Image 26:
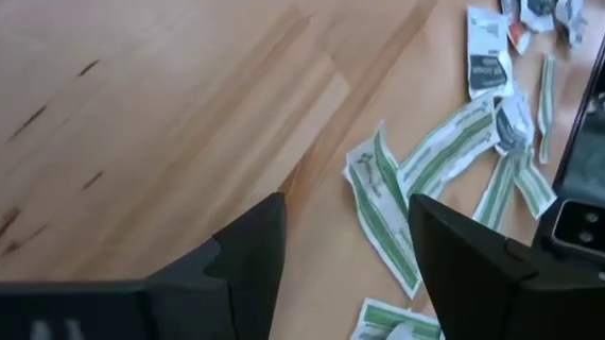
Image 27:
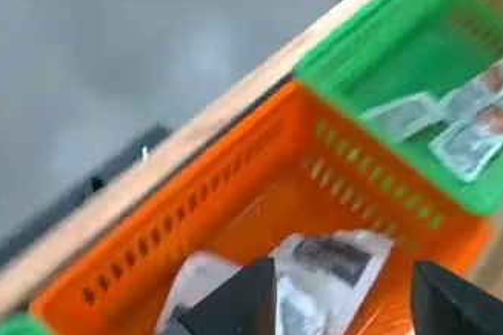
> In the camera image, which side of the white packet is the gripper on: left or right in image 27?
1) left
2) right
1) left
